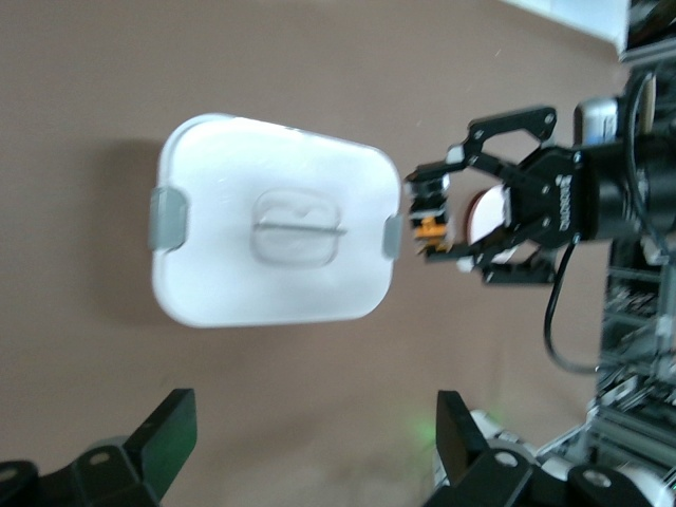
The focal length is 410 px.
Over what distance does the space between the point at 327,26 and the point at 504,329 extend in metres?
0.809

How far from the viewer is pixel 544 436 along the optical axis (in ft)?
4.038

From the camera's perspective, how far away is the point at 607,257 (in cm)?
130.3

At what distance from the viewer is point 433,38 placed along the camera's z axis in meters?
0.801

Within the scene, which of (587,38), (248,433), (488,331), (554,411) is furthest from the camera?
(554,411)

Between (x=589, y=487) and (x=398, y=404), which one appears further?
(x=398, y=404)

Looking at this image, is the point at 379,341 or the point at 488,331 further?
the point at 488,331

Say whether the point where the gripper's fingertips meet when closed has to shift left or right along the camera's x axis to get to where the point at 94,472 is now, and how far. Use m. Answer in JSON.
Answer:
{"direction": "left", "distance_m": 0.051}

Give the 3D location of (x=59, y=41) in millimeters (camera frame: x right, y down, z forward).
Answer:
(-334, -256, 481)

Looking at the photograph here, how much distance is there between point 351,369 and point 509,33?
824 millimetres

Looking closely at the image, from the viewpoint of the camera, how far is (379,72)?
29.17 inches

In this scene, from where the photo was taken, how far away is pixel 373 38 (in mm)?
725

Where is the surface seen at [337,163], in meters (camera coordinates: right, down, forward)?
(-0.005, -0.124, 0.534)

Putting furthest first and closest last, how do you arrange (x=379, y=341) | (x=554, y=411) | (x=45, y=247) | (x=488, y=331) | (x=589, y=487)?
(x=554, y=411)
(x=488, y=331)
(x=379, y=341)
(x=45, y=247)
(x=589, y=487)

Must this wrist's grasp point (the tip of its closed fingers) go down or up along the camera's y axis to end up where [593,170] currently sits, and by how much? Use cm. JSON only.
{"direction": "up", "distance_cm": 13.1}

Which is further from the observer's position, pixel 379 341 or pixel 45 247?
pixel 379 341

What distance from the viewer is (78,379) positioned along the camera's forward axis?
0.534 meters

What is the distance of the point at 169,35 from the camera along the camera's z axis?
54.4cm

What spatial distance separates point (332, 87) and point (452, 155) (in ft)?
1.407

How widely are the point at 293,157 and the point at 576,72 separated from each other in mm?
989

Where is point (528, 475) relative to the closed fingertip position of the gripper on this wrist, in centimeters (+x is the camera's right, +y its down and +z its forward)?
(5.6, -0.9, -6.5)

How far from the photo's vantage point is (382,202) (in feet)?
1.920

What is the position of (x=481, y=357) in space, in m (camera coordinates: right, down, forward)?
(0.345, 0.246, 1.009)

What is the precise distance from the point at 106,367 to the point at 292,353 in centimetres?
28.2

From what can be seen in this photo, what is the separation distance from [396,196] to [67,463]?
0.575 m

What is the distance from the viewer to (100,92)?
0.509 m

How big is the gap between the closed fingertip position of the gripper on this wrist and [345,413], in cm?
67.0
